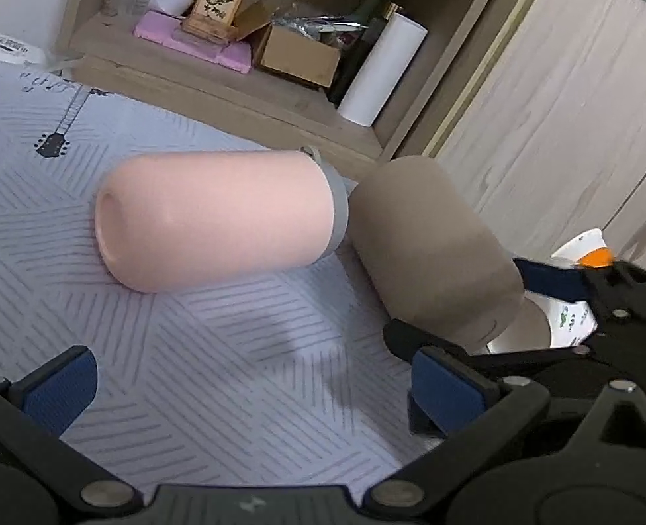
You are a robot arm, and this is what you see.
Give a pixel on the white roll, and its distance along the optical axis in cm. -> (382, 69), 69.4 cm
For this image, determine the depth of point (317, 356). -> It's about 24.8 cm away.
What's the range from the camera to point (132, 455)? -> Somewhere near 16.2 cm.
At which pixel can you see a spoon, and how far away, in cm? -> I don't see a spoon.
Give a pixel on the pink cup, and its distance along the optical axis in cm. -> (217, 218), 20.5 cm
